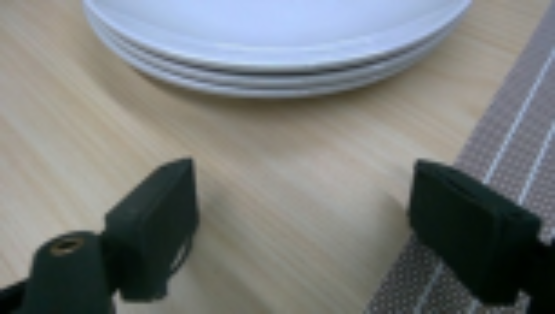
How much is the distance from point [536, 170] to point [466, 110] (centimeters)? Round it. 3 cm.
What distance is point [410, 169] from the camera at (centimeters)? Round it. 11 cm.
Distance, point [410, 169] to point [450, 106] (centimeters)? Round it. 4 cm.
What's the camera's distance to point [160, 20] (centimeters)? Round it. 15 cm.
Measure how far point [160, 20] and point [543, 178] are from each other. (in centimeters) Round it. 18 cm.
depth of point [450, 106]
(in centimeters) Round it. 13 cm.
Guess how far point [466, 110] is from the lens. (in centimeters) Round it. 13 cm.
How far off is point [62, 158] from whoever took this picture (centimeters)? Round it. 12 cm.
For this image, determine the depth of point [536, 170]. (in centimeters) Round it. 11 cm.
